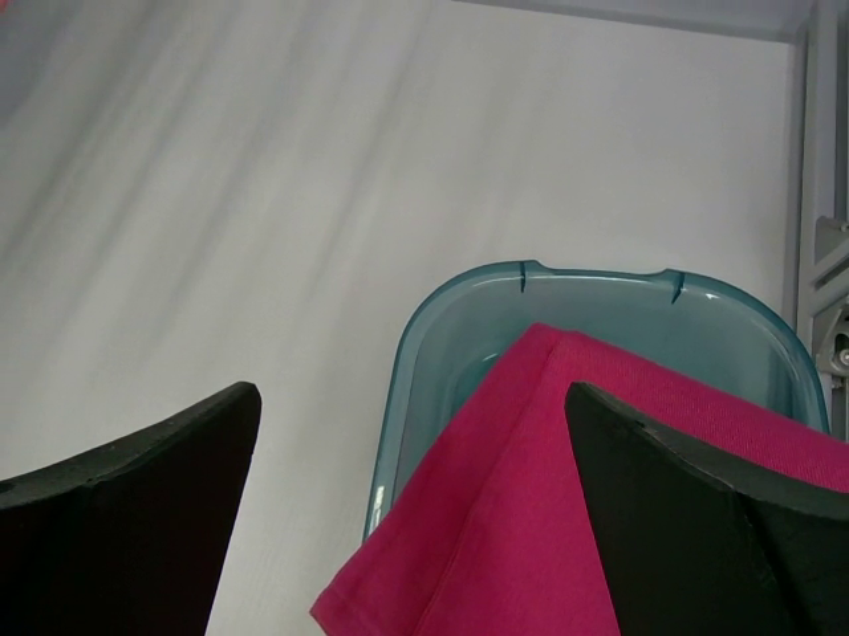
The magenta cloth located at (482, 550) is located 204 millimeters from the end effector's fingertips.
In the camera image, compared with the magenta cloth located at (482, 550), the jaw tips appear higher.
